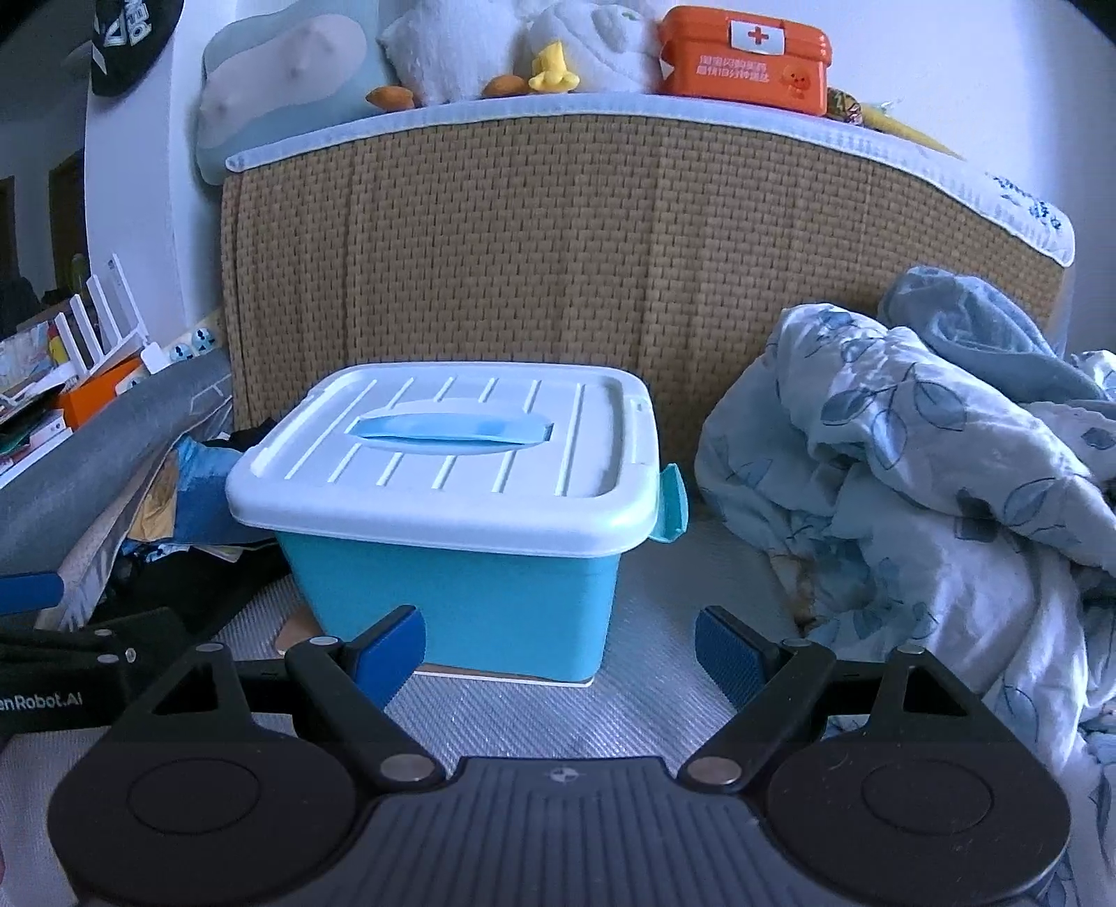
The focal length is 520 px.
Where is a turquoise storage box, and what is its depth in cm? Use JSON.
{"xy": [460, 594], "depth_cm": 29.9}
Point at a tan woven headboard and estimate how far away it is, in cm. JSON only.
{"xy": [558, 278], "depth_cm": 50.5}
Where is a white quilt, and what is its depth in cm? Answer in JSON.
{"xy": [928, 503], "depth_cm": 24.7}
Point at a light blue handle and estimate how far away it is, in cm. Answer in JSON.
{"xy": [454, 433], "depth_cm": 31.4}
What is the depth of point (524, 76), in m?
0.455
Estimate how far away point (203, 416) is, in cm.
45.2
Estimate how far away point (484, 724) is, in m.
0.317
